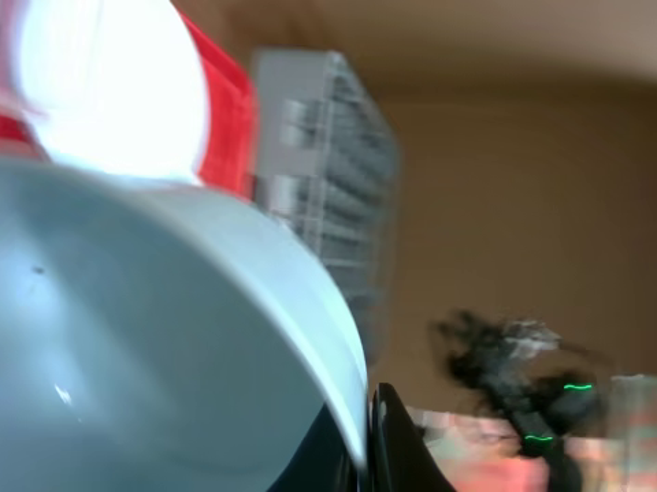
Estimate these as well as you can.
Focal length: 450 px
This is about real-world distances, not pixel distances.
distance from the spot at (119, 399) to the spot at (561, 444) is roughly 570 millimetres
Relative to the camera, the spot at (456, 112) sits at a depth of 1038 millimetres.
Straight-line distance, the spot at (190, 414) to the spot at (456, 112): 1028 millimetres.
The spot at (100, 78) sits 342 millimetres from the camera.
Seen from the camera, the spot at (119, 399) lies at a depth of 145 millimetres.
